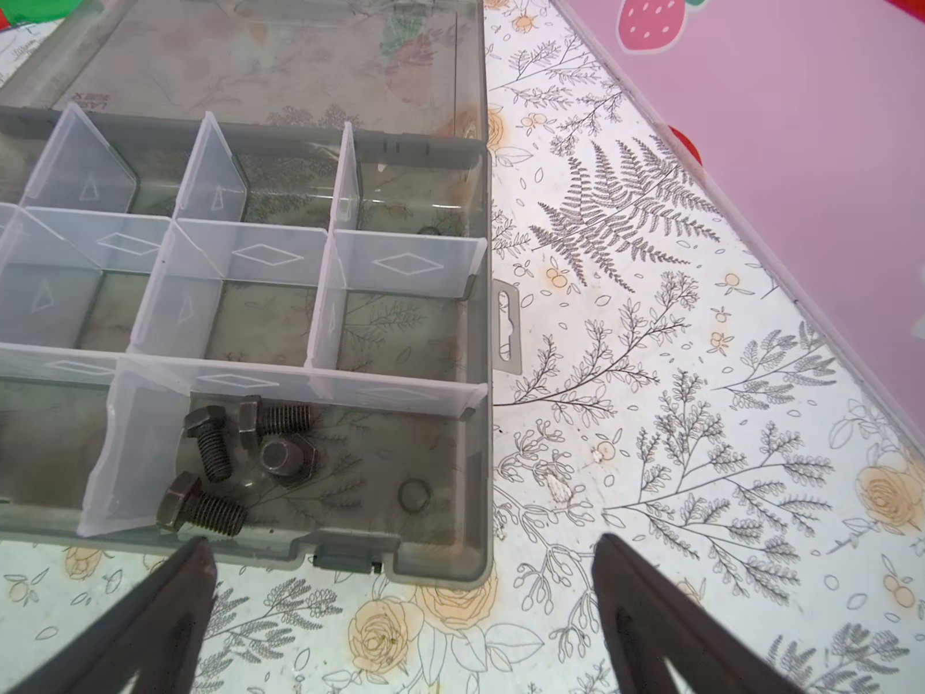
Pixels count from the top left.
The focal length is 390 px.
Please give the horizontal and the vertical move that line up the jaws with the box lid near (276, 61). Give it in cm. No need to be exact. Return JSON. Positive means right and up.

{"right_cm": -10, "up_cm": 13}

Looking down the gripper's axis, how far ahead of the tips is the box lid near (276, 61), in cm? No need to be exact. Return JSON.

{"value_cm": 29}

